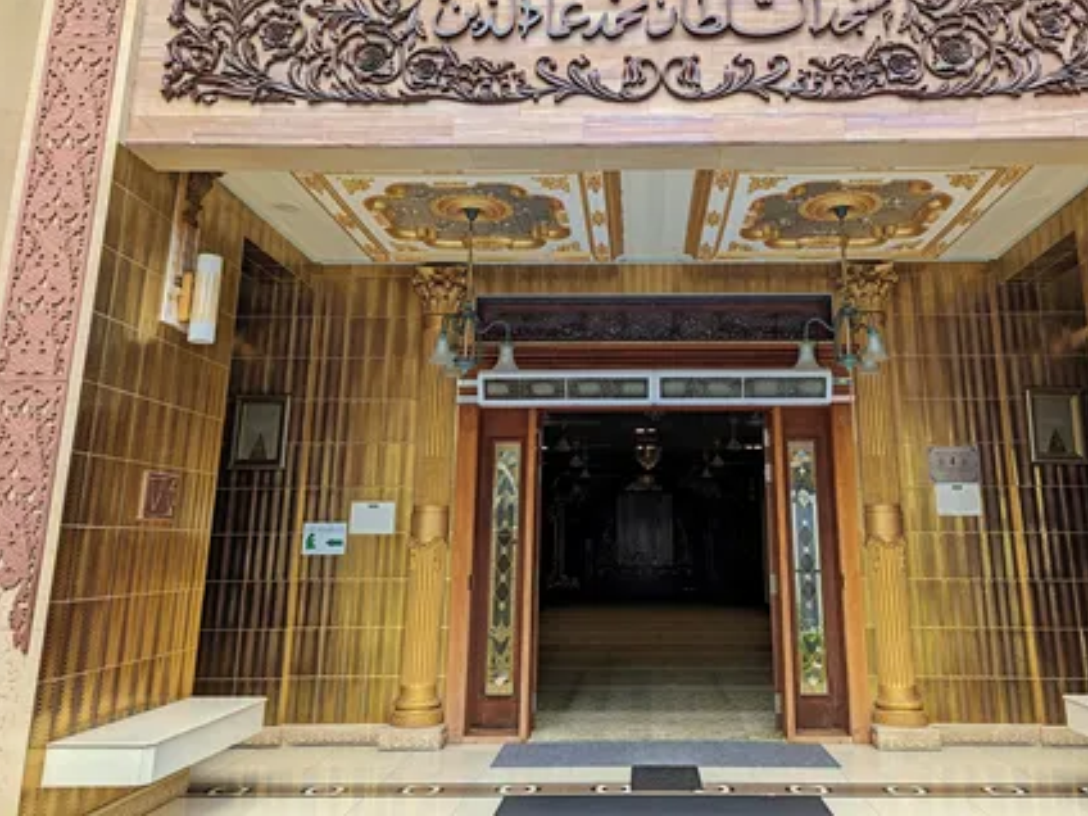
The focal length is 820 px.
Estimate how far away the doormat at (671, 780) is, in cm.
429.3
